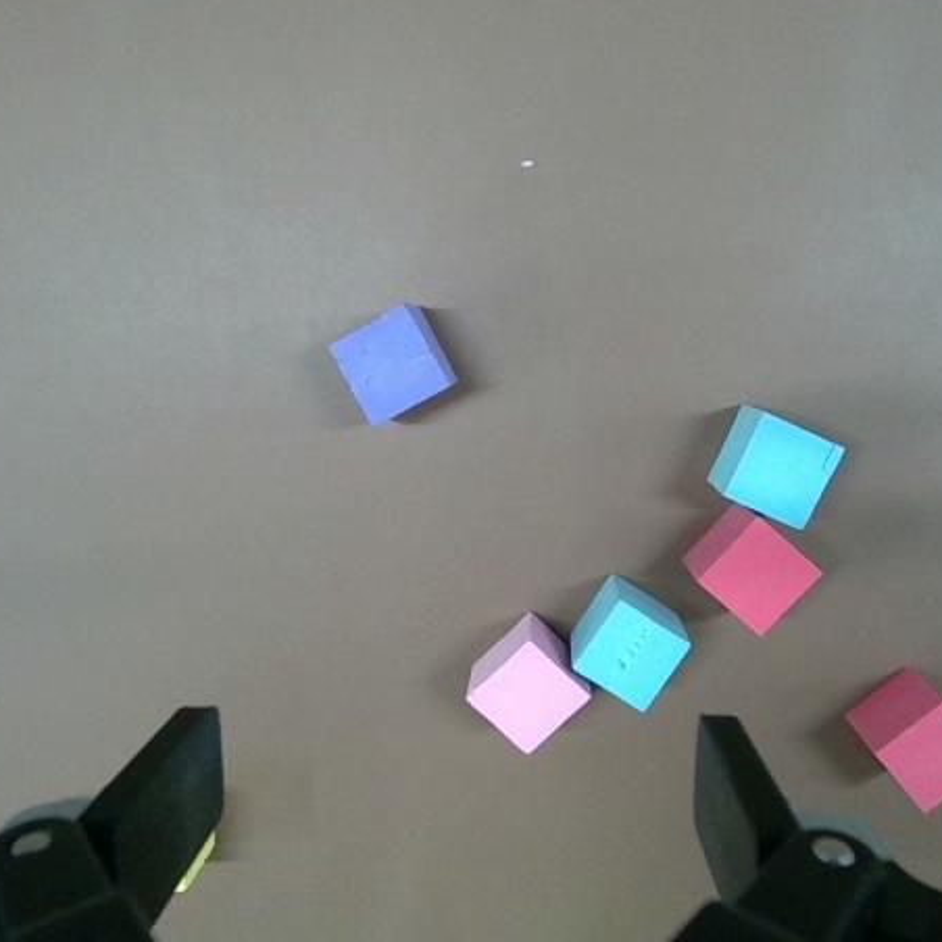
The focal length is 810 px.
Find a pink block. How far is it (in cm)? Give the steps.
Pixel: (528, 680)
Edges: (492, 648), (564, 724)
Size in pixels = √((564 - 492)² + (724 - 648)²) = 105 px
Real size ≈ 7.3 cm
Distance from the camera = focal length × real size / size in pixels = 810 × 7.3 / 105 = 56.3 cm
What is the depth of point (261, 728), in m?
0.632
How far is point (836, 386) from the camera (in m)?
0.581
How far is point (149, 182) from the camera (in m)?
0.577
